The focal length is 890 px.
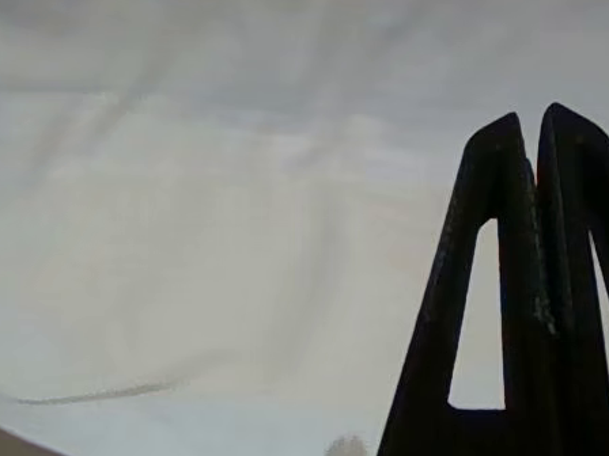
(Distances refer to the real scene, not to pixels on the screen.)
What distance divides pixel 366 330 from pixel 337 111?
4.84 inches

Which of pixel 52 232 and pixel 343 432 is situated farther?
pixel 343 432

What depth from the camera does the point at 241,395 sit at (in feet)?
1.736

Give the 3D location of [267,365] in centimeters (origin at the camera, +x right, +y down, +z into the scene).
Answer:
(-1.7, 7.5, 50.0)

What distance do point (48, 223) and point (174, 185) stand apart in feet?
0.258

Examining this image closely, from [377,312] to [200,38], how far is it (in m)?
0.158

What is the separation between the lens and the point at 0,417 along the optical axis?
58.1 cm

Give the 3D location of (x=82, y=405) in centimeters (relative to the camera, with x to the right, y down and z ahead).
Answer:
(-12.8, 10.5, 56.5)

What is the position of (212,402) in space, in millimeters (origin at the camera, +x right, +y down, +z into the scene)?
(-50, 101, 540)

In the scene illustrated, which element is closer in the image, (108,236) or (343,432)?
(108,236)

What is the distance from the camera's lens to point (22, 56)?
0.455 m

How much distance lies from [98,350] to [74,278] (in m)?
0.055

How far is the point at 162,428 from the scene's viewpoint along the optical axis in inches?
22.02

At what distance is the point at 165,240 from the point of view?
0.453 meters

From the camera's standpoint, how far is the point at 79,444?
57.2cm

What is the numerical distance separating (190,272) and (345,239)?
0.087 m

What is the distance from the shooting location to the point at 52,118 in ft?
1.468

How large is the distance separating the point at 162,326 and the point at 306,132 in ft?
0.510

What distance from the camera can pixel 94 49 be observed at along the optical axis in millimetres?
443

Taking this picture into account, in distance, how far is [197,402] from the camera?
0.543m
